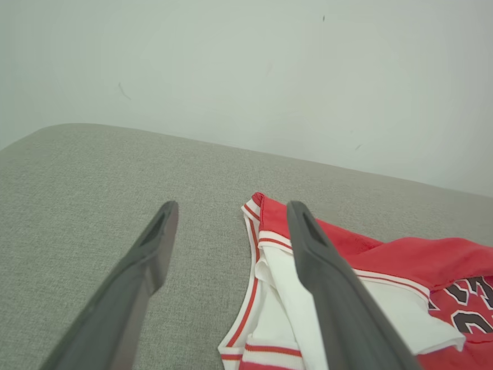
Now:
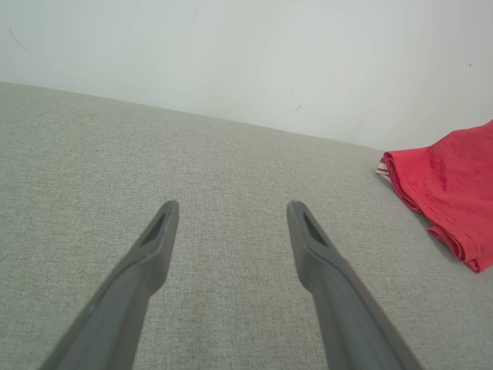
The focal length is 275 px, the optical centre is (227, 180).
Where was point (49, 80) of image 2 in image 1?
[143, 122]
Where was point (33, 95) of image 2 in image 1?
[144, 137]
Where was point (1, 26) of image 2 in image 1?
[111, 80]
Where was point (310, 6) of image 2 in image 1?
[371, 57]
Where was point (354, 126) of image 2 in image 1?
[415, 163]
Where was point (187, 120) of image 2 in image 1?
[265, 159]
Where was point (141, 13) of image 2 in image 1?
[223, 68]
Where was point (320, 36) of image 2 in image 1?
[381, 82]
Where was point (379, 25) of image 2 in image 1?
[439, 70]
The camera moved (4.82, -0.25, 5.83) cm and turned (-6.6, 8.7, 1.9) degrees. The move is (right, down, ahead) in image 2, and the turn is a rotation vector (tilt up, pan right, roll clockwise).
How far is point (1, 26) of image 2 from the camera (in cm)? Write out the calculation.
Match in image 1: (111, 80)
Lens distortion: too large to triangulate
Estimated depth ≈ 45.1 cm
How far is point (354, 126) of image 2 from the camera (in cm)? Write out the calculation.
Match in image 1: (415, 163)
Lens distortion: small
Without the rotation = (415, 163) rotated by (6.6, -8.7, -1.9) degrees = (360, 128)
Disparity in x = 360 - 354 = 6 px, too small to triangulate
Estimated depth ≈ 66.3 cm
